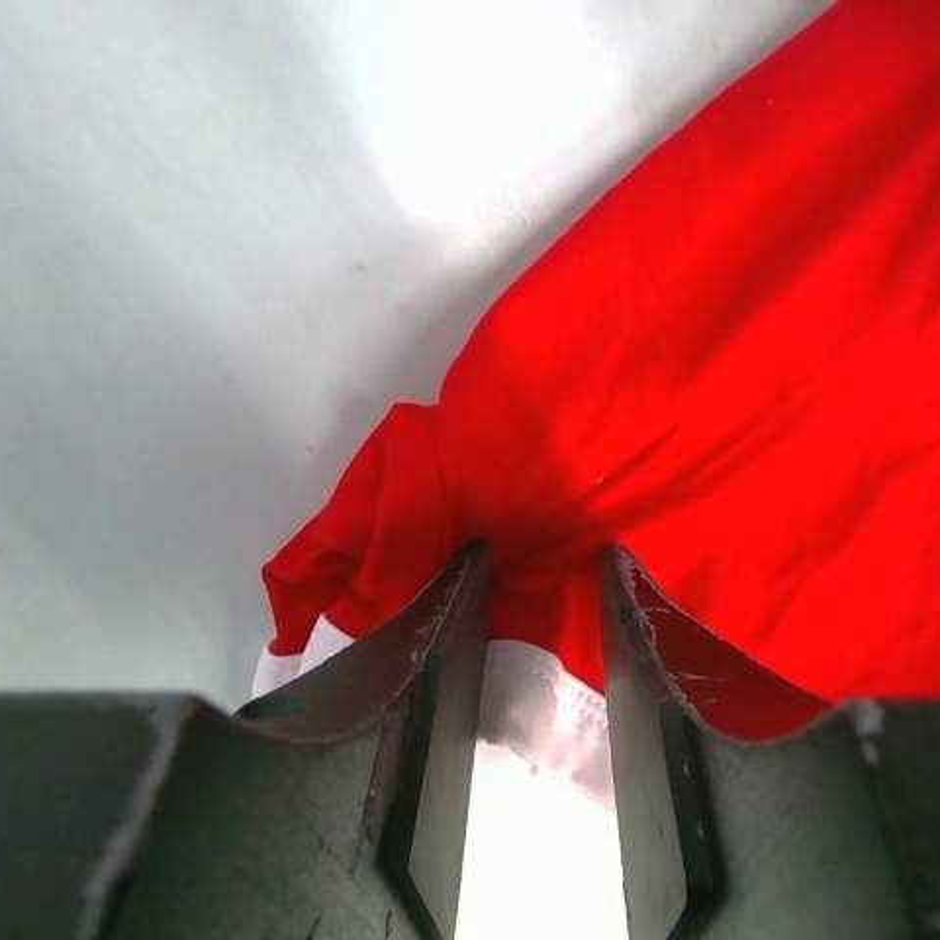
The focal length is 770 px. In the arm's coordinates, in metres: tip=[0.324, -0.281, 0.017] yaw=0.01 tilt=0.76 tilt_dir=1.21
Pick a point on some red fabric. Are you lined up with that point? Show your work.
Red fabric: pixel (839, 363)
Going straight down, the gripper lands at: (532, 562)
Gap right in the picture ~ 0.071 m
Gap up in the picture ~ 0.037 m
Picture right, in the arm's axes = (cos(yaw), sin(yaw)) = (cos(0.01), sin(0.01)) = (1.000, 0.010)
Picture up, in the arm's axes = (-sin(yaw), cos(yaw)) = (-0.010, 1.000)
Move = gap right * picture right + gap up * picture up = 0.071 * (1.000, 0.010) + 0.037 * (-0.010, 1.000) = (0.071, 0.038) m
New position = tip + move = (0.324, -0.281) + (0.071, 0.038) = (0.395, -0.243) m
Length of the move = sqrt(0.071**2 + 0.038**2) = 0.081 m
Lined up (within 0.02 m)? 0.081 >= 0.02, so no
